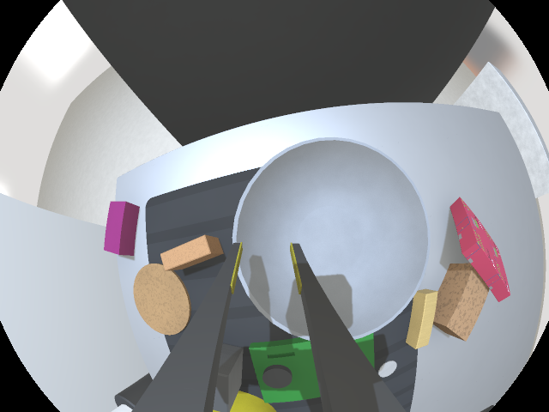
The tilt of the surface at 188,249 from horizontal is 0 degrees.
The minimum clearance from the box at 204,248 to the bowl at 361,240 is 30 mm.
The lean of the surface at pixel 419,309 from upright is 0 degrees.
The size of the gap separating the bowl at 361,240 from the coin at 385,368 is 98 mm.
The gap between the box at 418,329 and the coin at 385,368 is 26 mm.
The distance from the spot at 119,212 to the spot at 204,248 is 133 mm.
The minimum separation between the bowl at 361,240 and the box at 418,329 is 46 mm.
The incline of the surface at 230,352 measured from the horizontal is 90 degrees.
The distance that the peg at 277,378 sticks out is 7 mm.
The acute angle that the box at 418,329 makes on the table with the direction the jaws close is 87 degrees.
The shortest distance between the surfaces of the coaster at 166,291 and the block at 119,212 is 23 mm.
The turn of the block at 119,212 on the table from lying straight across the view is 88 degrees.
